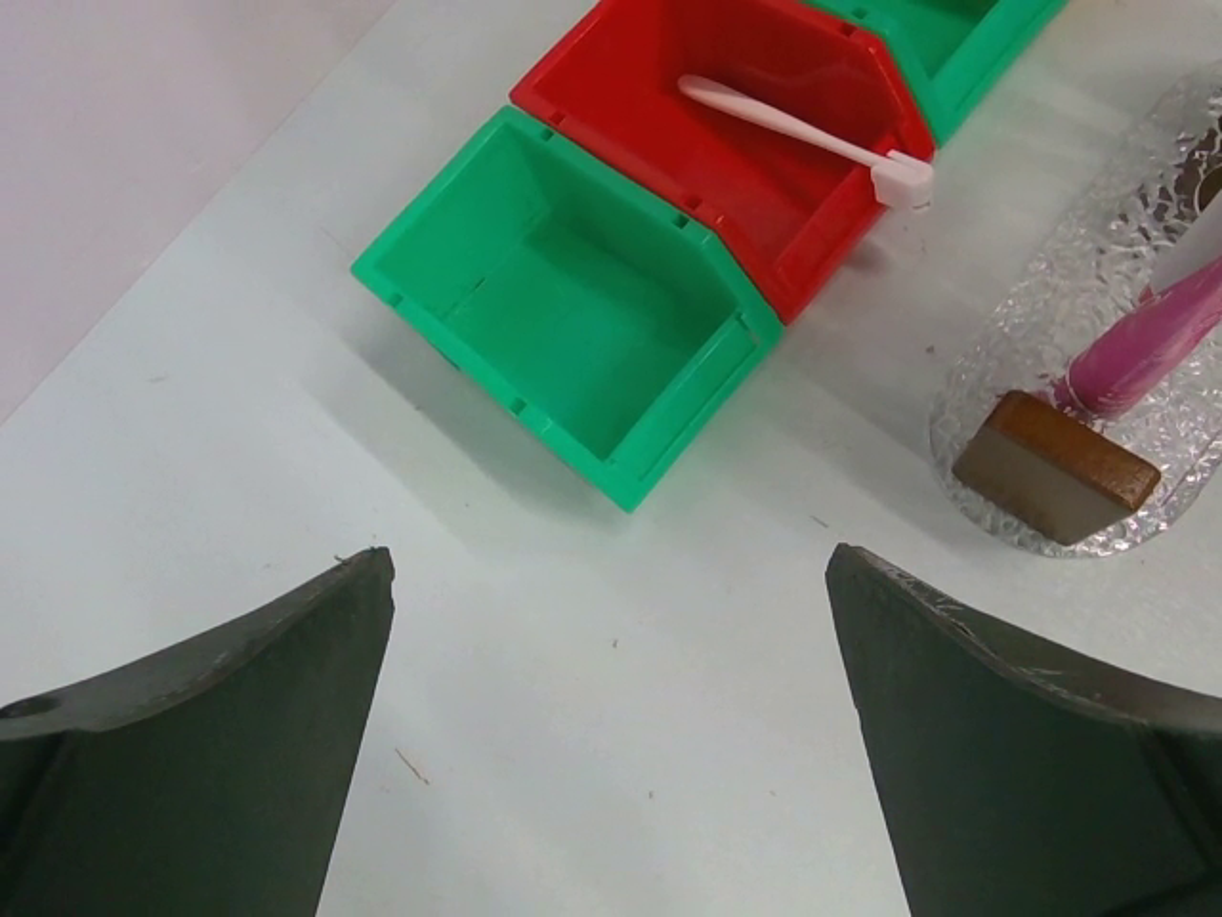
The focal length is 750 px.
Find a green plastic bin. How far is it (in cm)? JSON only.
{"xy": [600, 314], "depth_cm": 42.6}
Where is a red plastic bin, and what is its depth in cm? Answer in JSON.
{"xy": [787, 205], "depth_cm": 41.7}
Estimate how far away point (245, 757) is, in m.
0.093
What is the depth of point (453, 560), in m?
0.408
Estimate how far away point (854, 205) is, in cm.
36.6
